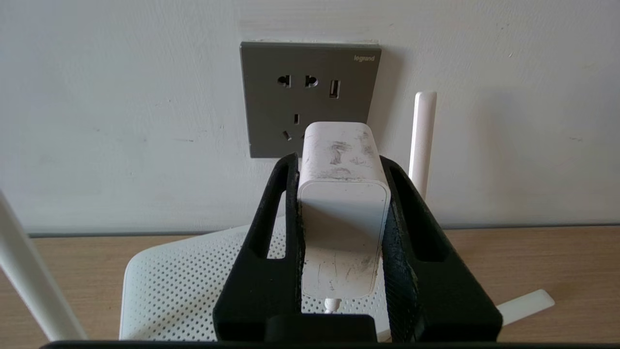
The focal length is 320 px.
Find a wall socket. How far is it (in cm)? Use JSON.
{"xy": [271, 106], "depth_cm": 22.1}
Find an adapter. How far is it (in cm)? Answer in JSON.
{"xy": [341, 194], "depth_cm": 9.6}
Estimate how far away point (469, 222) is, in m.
0.34
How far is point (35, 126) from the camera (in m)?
0.23
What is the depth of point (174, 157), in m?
0.26
